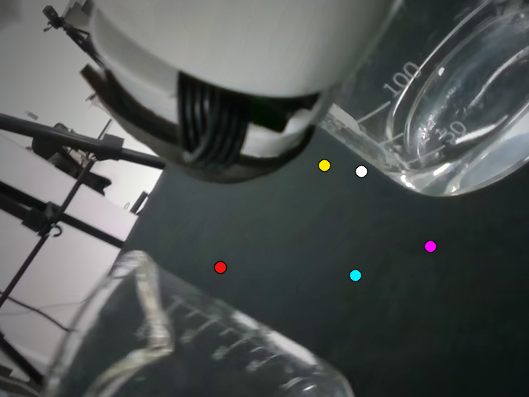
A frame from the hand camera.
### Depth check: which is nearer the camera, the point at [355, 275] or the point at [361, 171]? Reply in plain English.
The point at [355, 275] is closer.

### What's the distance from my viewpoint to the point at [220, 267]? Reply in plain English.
I'd say 14.5 inches.

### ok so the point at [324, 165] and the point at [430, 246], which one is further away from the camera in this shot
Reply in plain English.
The point at [324, 165] lies farther out.

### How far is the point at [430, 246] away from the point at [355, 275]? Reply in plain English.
About 1.6 inches, straight-line.

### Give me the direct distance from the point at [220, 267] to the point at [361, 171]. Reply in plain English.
It's about 5.3 inches.

